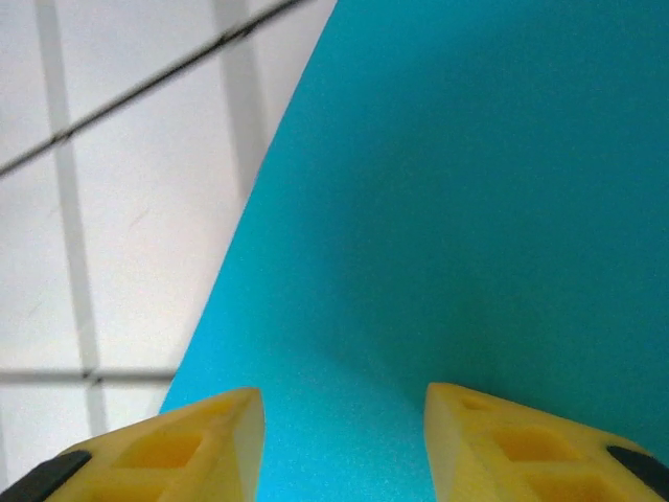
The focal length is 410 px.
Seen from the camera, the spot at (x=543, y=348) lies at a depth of 3.2 inches.
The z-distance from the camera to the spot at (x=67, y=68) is 6.5 inches.
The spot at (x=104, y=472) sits 2.3 inches from the camera.
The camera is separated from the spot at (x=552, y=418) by 2.8 inches.
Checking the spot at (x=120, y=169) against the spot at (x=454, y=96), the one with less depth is the spot at (x=454, y=96).
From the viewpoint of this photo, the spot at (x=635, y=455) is 2.4 inches away.
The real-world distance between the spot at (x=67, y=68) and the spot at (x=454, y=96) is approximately 6.3 inches.
